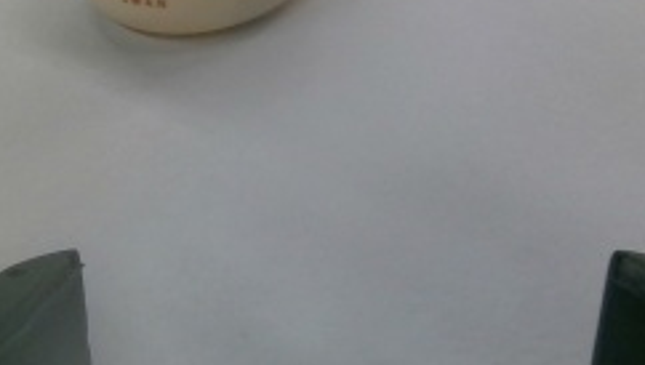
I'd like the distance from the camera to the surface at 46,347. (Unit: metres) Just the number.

0.077

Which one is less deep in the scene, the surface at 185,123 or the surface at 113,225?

surface at 113,225

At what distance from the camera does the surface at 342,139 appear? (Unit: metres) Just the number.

0.188

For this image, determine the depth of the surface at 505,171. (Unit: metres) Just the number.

0.177

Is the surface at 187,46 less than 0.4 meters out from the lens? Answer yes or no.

Yes.

